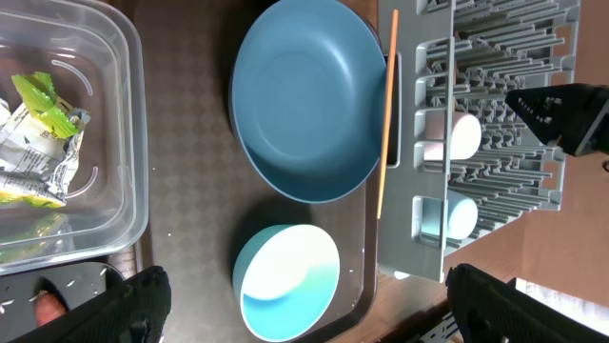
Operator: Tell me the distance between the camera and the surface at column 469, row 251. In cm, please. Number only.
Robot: 64.2
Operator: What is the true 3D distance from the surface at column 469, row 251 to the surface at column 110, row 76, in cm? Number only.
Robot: 68.1
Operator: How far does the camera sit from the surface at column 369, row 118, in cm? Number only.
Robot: 37.0
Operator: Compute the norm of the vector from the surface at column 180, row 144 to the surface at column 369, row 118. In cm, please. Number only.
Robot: 21.4
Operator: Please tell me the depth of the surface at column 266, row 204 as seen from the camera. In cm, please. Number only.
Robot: 33.4
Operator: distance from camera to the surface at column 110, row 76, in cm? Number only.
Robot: 23.3
